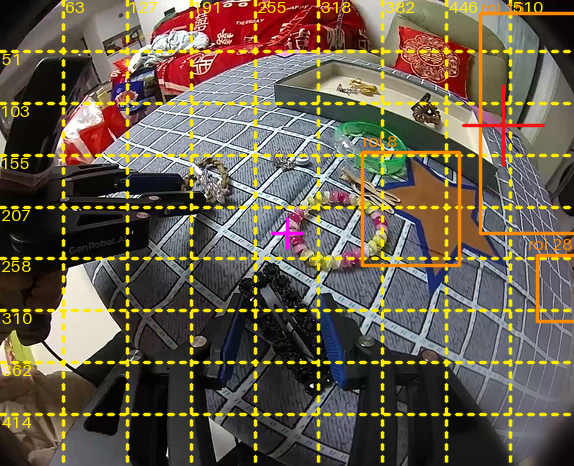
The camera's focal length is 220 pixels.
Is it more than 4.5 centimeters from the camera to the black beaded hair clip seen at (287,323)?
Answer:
yes
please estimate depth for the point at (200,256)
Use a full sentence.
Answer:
From where the picture was taken, the point at (200,256) is about 14.9 centimeters away.
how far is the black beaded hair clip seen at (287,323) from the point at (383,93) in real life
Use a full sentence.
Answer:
Measured in 3D, the distance from the point at (383,93) to the black beaded hair clip seen at (287,323) is 37.6 centimeters.
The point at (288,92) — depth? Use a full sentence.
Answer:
Relative to the camera, the point at (288,92) sits at a depth of 22.6 centimeters.
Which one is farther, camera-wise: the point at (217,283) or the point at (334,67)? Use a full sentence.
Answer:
Seen from the camera, of the point at (217,283) and the point at (334,67) the further one is the point at (334,67).
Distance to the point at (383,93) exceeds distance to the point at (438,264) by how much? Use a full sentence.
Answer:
Measured from the camera, the point at (383,93) sits behind the point at (438,264) by 14.3 centimeters.
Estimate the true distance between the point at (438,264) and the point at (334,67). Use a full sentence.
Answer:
The actual distance between the point at (438,264) and the point at (334,67) is close to 40.1 centimeters.
